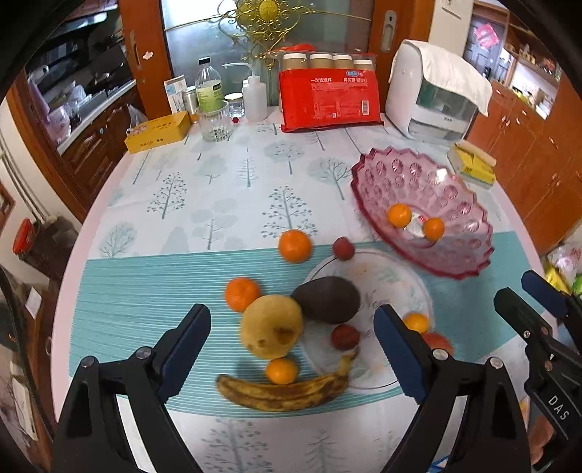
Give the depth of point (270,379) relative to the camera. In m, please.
0.213 m
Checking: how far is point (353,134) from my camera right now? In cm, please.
50.5 cm
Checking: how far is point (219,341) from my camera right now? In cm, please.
25.3 cm
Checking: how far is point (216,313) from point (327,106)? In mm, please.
493 mm
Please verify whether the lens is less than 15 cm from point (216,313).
no
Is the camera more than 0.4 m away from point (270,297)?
no
